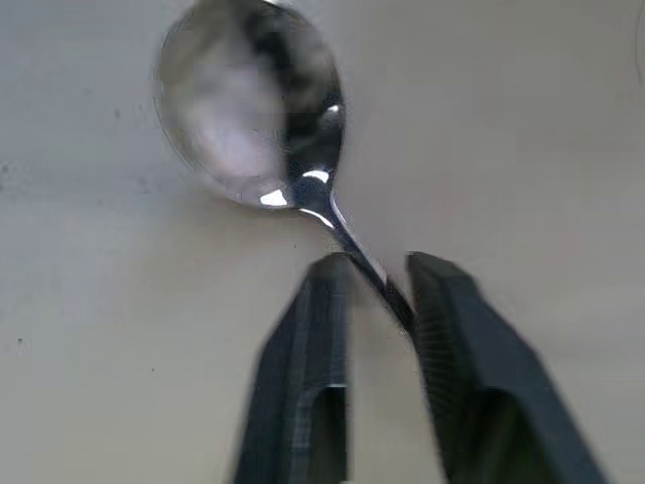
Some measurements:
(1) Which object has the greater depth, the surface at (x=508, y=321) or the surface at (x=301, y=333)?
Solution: surface at (x=508, y=321)
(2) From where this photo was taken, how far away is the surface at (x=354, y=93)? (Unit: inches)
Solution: 4
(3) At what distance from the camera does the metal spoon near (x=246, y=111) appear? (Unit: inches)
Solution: 4
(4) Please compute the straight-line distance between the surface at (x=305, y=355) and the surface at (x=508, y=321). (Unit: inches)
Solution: 2
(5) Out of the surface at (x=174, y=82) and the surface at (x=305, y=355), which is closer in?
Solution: surface at (x=305, y=355)
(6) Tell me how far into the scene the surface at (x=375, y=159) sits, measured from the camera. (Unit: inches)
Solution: 4
